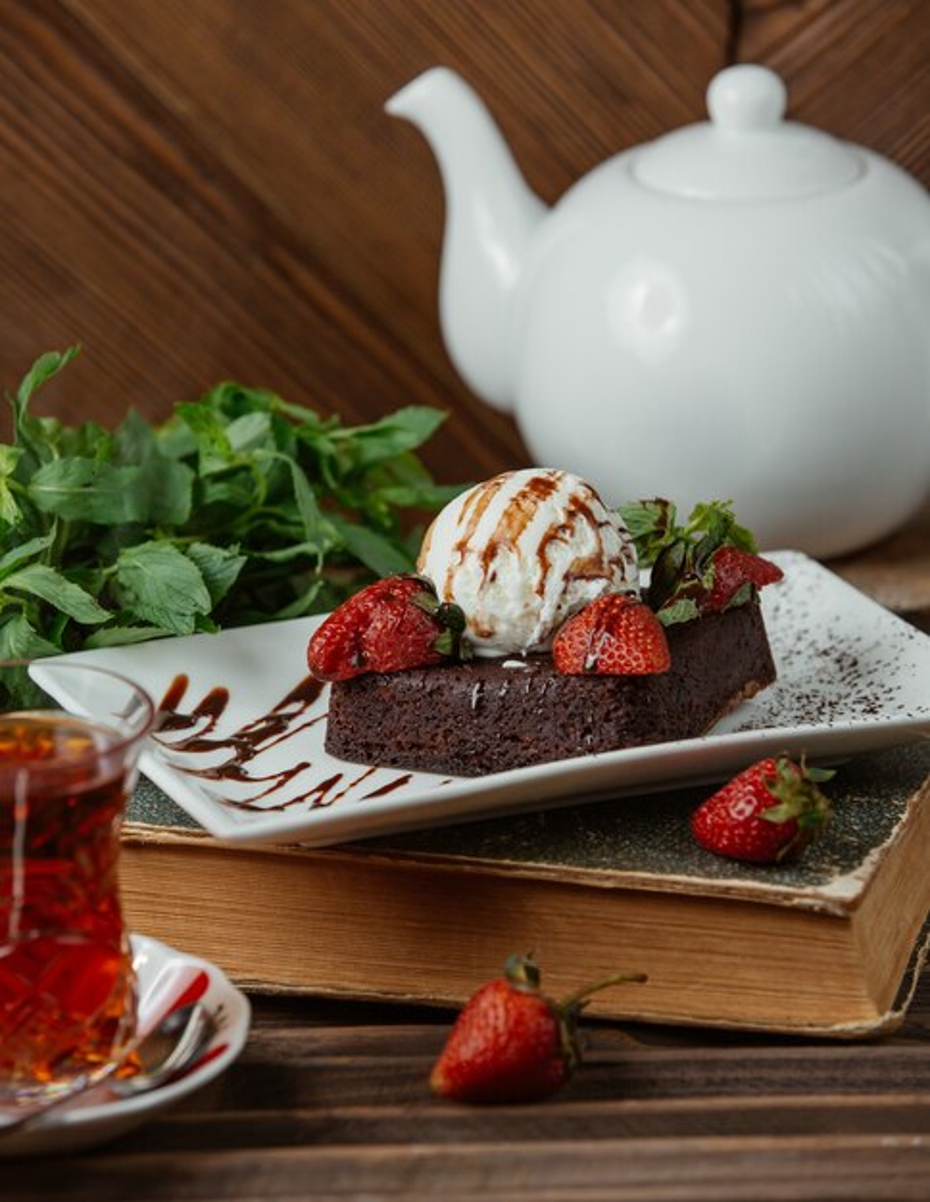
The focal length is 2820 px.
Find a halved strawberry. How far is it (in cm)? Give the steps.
Location: (387, 630)
Edges: (308, 651), (460, 611)
Apparent span = √((460 - 308)² + (651 - 611)²) = 157 px
Real span ≈ 3.7 cm
Depth = focal length · real span / apparent span = 2820 · 3.7 / 157 = 66.5 cm
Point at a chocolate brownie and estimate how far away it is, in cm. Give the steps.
Location: (546, 703)
Edges: (327, 738), (773, 669)
Apparent span = √((773 - 327)² + (738 - 669)²) = 451 px
Real span ≈ 10.7 cm
Depth = focal length · real span / apparent span = 2820 · 10.7 / 451 = 66.9 cm
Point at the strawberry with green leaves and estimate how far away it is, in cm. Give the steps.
Location: (513, 1039)
Edges: (437, 1093), (642, 974)
Apparent span = √((642 - 437)² + (1093 - 974)²) = 237 px
Real span ≈ 4.8 cm
Depth = focal length · real span / apparent span = 2820 · 4.8 / 237 = 57.1 cm
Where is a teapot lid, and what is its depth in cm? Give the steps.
Location: (746, 146)
Edges: (636, 152), (852, 148)
Apparent span = √((852 - 636)² + (152 - 148)²) = 216 px
Real span ≈ 6.5 cm
Depth = focal length · real span / apparent span = 2820 · 6.5 / 216 = 84.9 cm
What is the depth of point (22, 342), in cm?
101.2
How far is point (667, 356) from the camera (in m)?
0.839
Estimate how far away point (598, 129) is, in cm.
100.4
